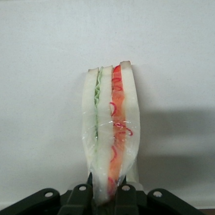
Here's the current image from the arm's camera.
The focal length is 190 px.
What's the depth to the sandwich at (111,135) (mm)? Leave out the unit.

145

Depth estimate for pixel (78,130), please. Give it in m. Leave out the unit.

0.234

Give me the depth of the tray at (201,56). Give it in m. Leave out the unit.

0.201

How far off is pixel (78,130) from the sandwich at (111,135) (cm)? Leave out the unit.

9.7

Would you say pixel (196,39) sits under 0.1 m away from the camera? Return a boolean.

False

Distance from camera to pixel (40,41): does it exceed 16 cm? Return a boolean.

True

